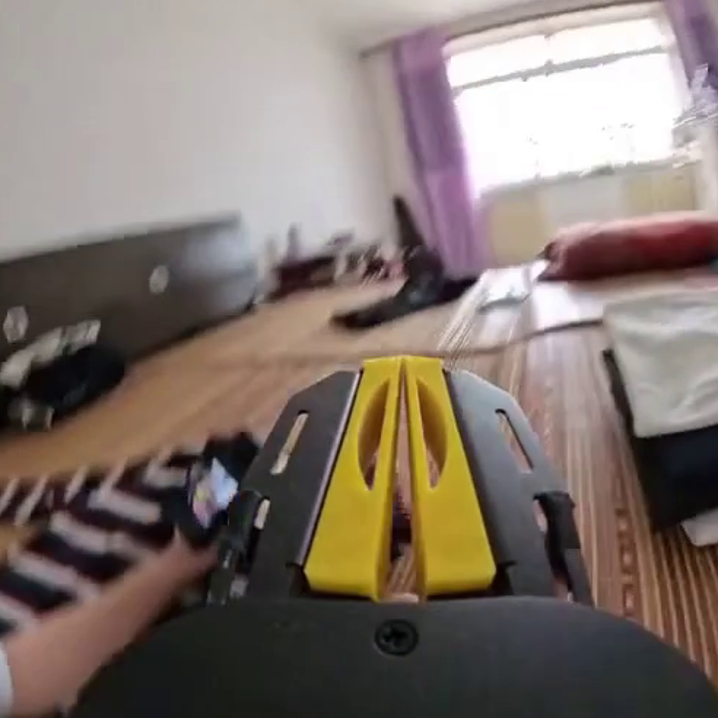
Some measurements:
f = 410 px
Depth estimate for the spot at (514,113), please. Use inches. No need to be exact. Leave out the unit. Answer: 146
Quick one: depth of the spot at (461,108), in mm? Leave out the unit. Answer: 3942
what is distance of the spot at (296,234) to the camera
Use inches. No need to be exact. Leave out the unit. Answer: 117
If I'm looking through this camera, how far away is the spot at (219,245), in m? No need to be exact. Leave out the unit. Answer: 2.42
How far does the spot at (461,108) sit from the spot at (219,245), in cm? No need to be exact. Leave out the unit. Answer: 328
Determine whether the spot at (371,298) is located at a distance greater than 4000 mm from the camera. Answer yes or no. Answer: no
